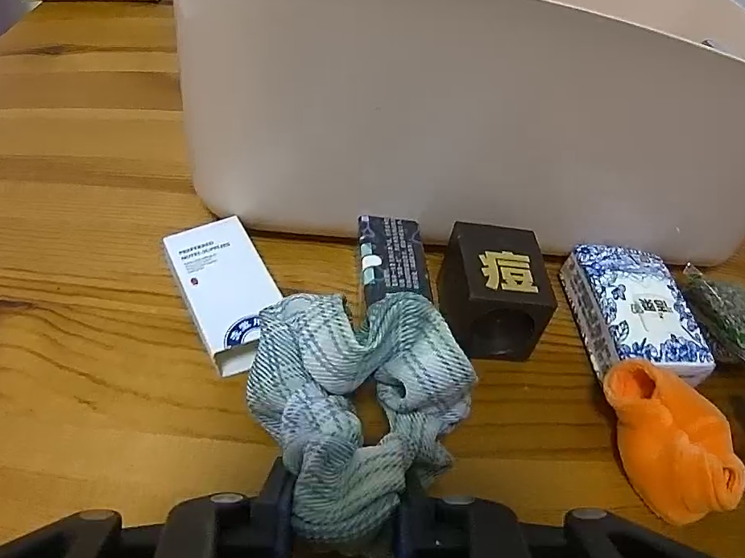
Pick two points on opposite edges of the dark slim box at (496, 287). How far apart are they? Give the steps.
Actual size: about 4.8 cm
Endpoints: (493, 357), (500, 227)
Size in pixels = sqrt((500 - 493)^2 + (357 - 227)^2) = 130 px
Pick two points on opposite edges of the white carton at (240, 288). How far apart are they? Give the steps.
Actual size: about 3.1 cm
Endpoints: (189, 311), (270, 276)
Size in pixels = sqrt((270 - 189)^2 + (311 - 276)^2) = 88 px
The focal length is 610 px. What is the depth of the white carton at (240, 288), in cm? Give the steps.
Distance from the camera = focal length * actual size / size in pixels = 610 * 3.1 / 88 = 21.5 cm
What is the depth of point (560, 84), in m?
0.177
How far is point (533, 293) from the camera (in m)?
0.198
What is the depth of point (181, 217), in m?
0.248
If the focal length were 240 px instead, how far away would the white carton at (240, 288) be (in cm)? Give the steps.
Distance from the camera = focal length * actual size / size in pixels = 240 * 3.1 / 88 = 8.5 cm
